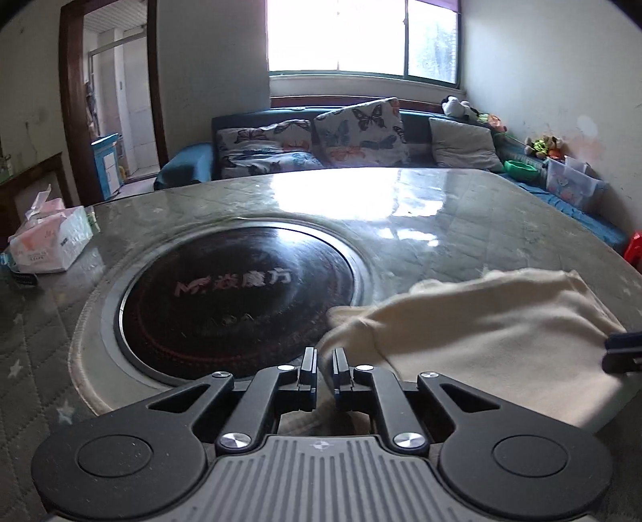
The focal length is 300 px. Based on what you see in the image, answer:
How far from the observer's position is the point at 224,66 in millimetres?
1536

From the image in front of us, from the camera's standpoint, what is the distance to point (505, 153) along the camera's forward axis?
1.970m

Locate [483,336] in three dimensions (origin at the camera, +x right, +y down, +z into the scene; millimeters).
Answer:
(107, 35, 176)

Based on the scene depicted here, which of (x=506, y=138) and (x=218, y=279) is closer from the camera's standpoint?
(x=218, y=279)

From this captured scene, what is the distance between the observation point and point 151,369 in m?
0.184

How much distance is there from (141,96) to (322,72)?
2.717 metres

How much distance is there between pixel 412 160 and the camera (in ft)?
6.465

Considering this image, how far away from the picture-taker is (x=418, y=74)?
2.383 metres

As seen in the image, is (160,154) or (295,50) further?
(295,50)

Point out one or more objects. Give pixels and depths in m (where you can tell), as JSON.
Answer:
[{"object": "tissue box", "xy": [48, 241]}, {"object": "dark round cooktop", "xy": [237, 297], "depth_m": 0.252}]

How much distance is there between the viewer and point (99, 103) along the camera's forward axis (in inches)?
101.14

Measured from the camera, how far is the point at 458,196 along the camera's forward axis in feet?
1.505

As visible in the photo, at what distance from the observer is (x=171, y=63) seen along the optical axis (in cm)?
140.7

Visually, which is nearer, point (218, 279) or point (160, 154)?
point (218, 279)

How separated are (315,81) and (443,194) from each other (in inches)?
94.96

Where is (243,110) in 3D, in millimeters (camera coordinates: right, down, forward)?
(-542, -1191, 1755)

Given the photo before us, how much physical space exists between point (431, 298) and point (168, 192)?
1.651 ft

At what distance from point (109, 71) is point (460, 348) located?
15.430 ft
